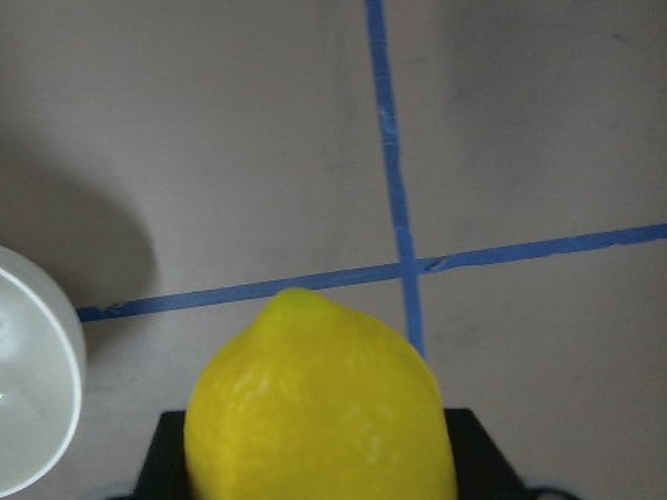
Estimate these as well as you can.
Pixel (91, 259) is 0.0 cm above the table.
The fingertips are 21.6 cm off the table.
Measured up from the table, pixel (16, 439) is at 4.2 cm.
